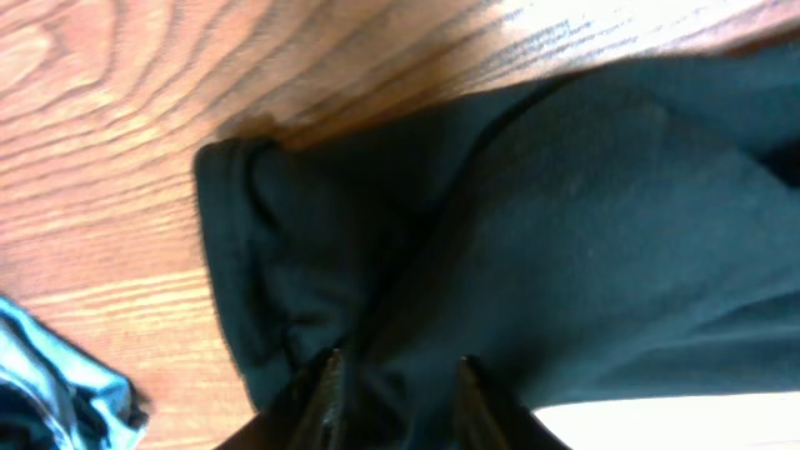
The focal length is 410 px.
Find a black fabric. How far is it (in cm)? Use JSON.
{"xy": [545, 229], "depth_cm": 11.7}
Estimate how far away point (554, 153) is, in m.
0.118
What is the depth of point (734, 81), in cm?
12.1
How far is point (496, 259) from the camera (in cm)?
12.2
